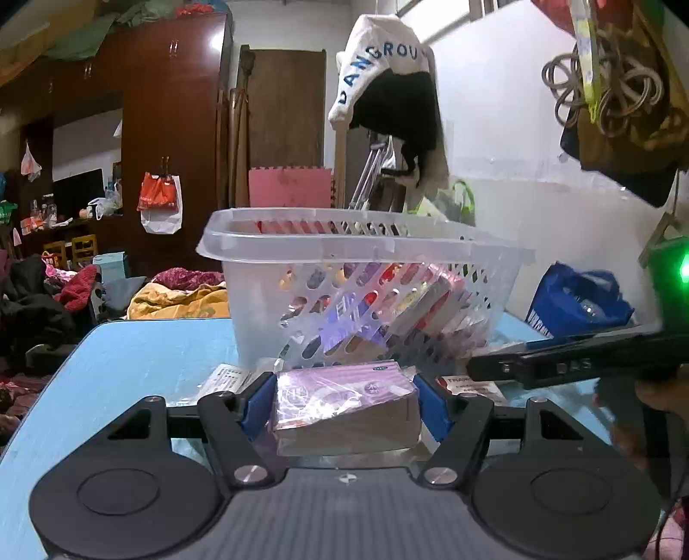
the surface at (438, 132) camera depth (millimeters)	1211
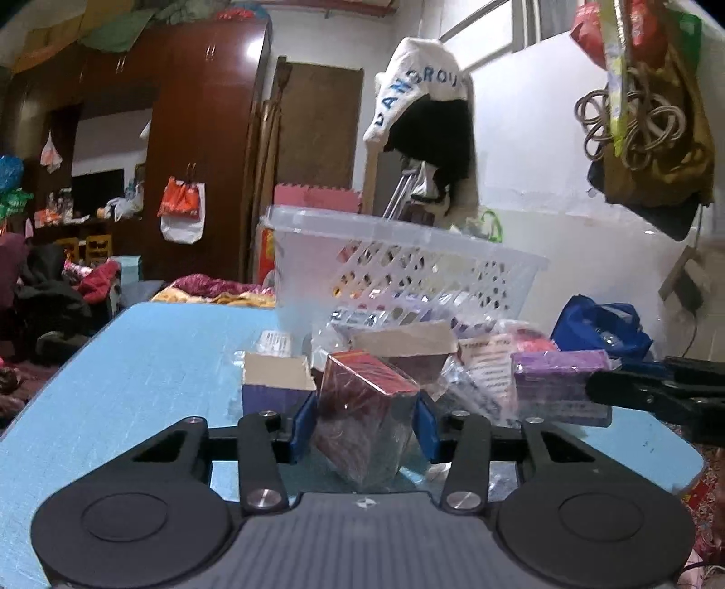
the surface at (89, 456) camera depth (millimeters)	135
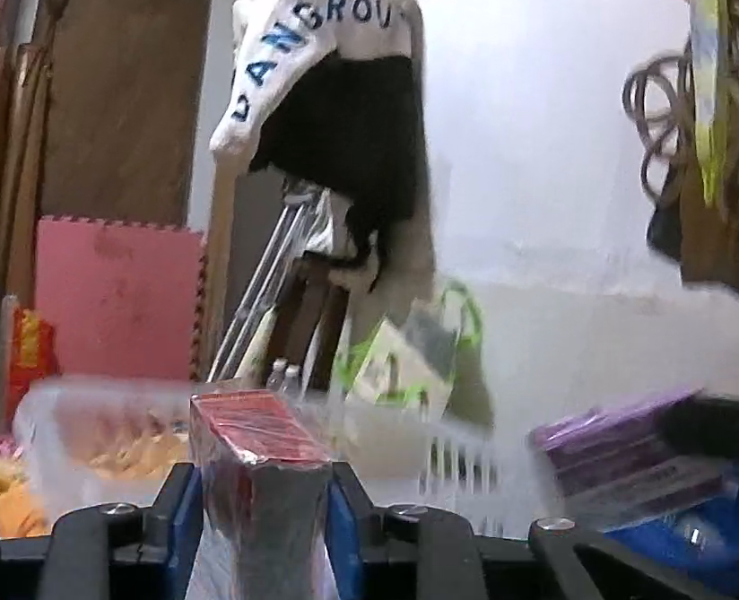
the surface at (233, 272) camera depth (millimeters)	2845
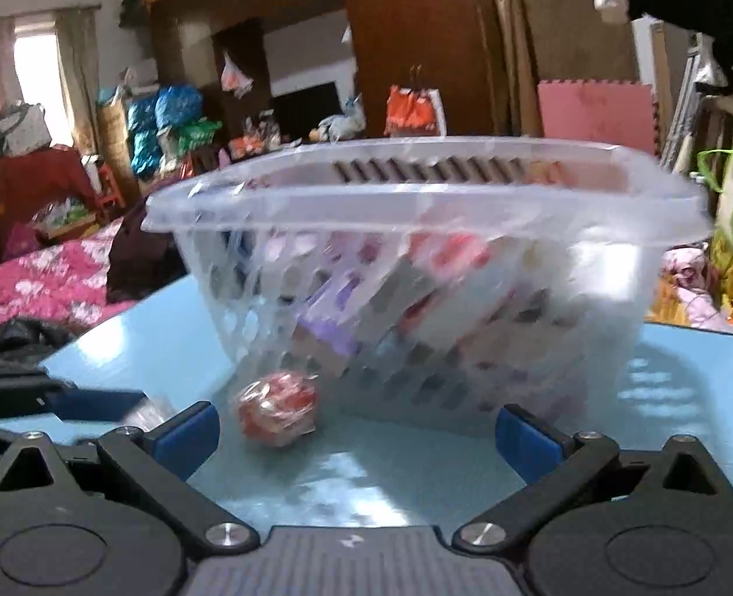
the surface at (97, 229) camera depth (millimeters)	2534
